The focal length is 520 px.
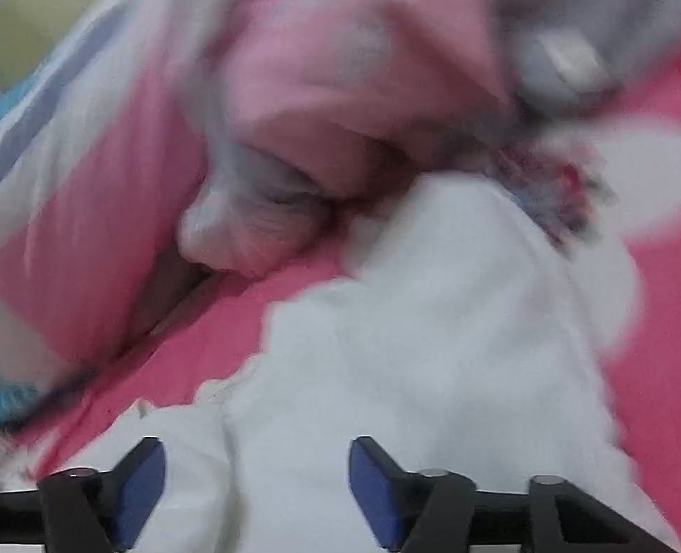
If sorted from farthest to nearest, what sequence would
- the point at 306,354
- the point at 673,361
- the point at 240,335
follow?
the point at 240,335
the point at 306,354
the point at 673,361

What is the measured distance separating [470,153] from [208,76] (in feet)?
0.78

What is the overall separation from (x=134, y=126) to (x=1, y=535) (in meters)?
0.40

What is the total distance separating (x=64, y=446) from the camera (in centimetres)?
46.3

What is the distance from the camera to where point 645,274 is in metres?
0.17

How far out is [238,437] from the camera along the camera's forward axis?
0.810 ft

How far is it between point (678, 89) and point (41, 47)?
84.57 inches

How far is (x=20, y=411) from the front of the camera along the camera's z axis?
58.6 cm

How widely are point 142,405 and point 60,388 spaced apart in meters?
0.26

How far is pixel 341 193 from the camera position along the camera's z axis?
14.55 inches

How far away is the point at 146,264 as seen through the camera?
0.48 meters

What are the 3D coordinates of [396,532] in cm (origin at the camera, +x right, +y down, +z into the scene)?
(1.2, 4.9, 9.2)

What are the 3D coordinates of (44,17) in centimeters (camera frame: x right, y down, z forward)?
(-110.3, -105.5, 163.8)

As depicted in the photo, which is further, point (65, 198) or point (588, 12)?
point (65, 198)

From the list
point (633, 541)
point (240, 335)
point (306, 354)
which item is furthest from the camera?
point (240, 335)

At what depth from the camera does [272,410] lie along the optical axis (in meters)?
0.25

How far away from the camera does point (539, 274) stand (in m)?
0.18

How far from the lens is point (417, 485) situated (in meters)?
0.09

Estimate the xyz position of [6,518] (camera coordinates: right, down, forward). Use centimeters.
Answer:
(-5.7, 4.2, 7.1)

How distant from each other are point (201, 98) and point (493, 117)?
25.5 centimetres

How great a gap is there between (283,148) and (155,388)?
9.41 inches

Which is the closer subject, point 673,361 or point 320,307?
point 673,361

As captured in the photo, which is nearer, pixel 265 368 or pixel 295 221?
pixel 265 368
